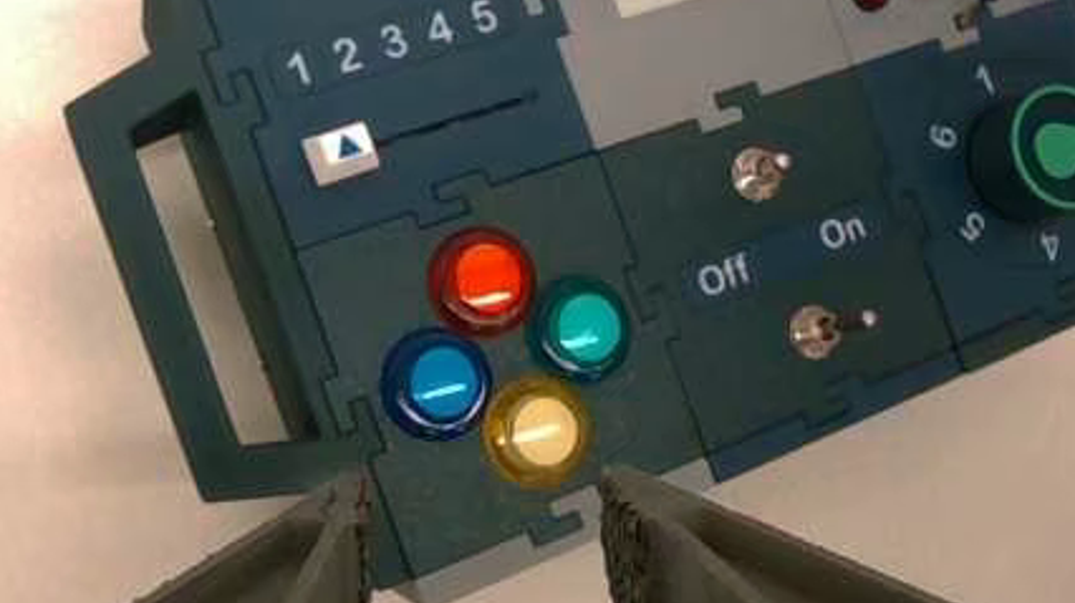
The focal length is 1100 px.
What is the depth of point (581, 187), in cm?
33.7
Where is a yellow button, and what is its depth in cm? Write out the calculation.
Position in the image: (533, 435)
Endpoints: (537, 374), (537, 488)
Apparent size = 488 - 374 = 114 px
Actual size ≈ 3.3 cm
Depth = focal length * actual size / apparent size = 1100 * 3.3 / 114 = 31.8 cm
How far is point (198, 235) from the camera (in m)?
0.364
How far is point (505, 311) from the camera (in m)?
0.321
